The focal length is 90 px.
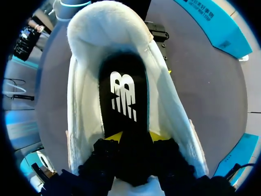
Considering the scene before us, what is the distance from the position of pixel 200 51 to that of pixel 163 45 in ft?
0.455

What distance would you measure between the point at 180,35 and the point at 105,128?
0.246 meters

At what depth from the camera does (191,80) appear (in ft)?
0.461

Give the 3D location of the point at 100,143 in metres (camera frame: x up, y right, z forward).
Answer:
(-0.042, -0.035, 0.070)

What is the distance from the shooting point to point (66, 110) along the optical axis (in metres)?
0.138

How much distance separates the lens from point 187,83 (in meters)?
0.140

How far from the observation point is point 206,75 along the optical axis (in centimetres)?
14.1

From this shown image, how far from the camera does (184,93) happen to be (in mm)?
140

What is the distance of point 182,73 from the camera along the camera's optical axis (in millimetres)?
141

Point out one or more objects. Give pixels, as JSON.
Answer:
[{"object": "insole", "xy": [124, 102]}]

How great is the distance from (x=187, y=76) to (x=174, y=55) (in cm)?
5.1

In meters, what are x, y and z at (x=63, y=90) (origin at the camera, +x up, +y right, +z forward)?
(0.021, -0.160, 0.139)

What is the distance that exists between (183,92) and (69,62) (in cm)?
25.6

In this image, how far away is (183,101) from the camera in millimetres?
139

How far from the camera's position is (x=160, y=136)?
0.090 meters
